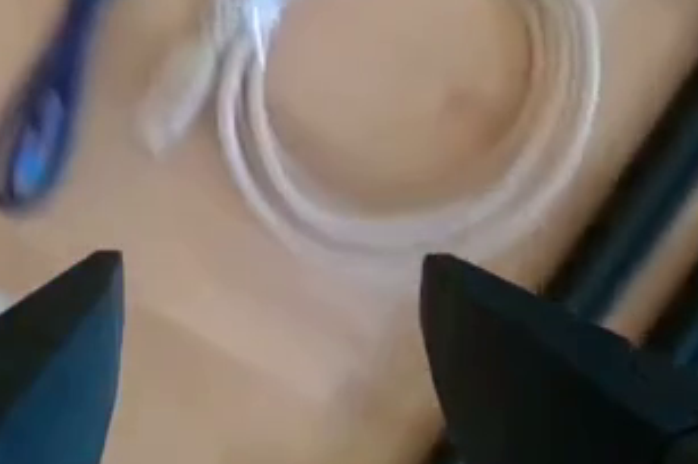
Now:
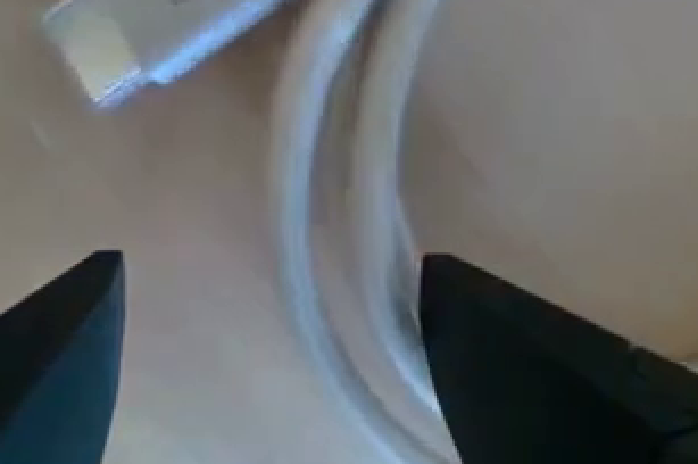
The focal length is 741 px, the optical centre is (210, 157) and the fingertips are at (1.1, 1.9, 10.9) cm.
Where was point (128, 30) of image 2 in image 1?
[158, 121]
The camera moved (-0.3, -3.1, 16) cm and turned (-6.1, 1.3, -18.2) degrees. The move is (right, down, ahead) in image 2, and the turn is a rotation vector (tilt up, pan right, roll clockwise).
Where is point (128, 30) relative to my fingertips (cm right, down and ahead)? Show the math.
Same point in image 1: (158, 121)
Lens distortion: small, but the parallax is too slight for a reliable depth
Estimated depth ≈ 10.3 cm
Right of the camera = (x - centre x) * depth / focal length = (128 - 210) * 10.3 / 741 = -1.1 cm
Down from the camera = (y - centre y) * depth / focal length = (30 - 157) * 10.3 / 741 = -1.8 cm
Offset = (right, down, depth) - fingertips = (-1.1, -1.8, 10.3) - (1.1, 1.9, 10.9) = (-2.2, -3.7, -0.6) cm
Is that point where the fingertips would close? no
